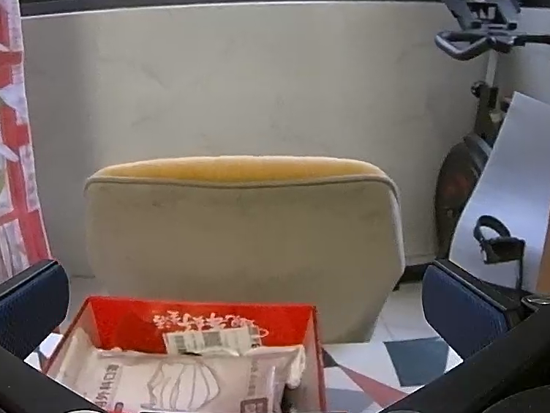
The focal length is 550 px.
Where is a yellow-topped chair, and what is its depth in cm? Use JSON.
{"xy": [246, 232], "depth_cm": 68.1}
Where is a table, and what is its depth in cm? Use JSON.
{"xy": [407, 364], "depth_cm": 72.6}
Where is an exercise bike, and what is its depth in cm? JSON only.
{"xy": [480, 91], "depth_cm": 157.8}
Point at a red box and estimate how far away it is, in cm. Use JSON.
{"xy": [198, 320], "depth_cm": 69.1}
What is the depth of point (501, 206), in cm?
134.2
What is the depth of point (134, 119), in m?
1.898
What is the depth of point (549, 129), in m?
1.347
